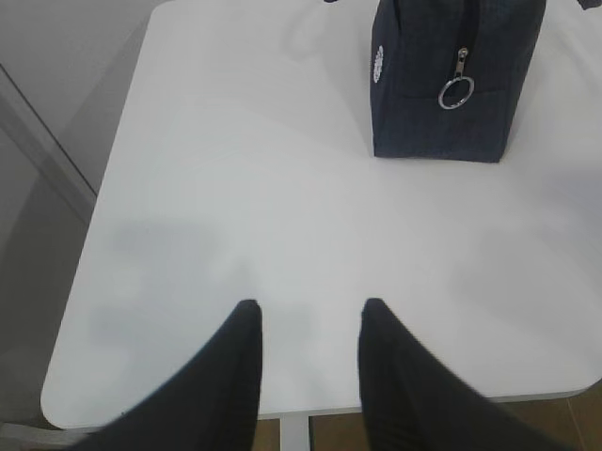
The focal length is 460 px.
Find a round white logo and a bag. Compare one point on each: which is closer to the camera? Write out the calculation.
Round white logo: pixel (379, 58), depth ≈ 44.6 cm
Bag: pixel (452, 58), depth ≈ 36.6 cm
Comparison: 36.6 < 44.6
Answer: bag
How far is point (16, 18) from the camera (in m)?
0.661
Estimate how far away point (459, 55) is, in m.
0.364
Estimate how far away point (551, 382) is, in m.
0.325
